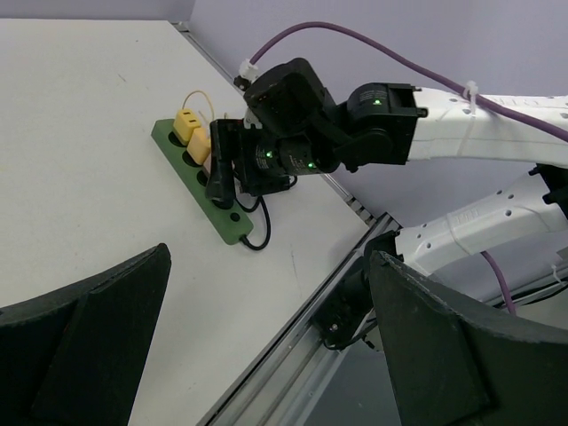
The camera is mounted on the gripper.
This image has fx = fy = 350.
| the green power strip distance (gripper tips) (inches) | 16 |
